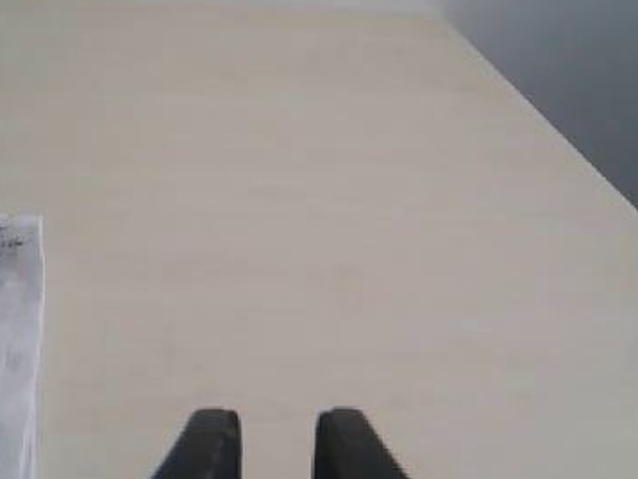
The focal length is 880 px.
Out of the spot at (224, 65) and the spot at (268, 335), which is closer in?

spot at (268, 335)

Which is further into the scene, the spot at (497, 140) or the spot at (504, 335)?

spot at (497, 140)

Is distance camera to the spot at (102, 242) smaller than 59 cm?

yep

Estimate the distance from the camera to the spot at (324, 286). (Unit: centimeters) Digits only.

44.0

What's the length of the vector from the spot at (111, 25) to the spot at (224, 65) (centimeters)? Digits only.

8.8

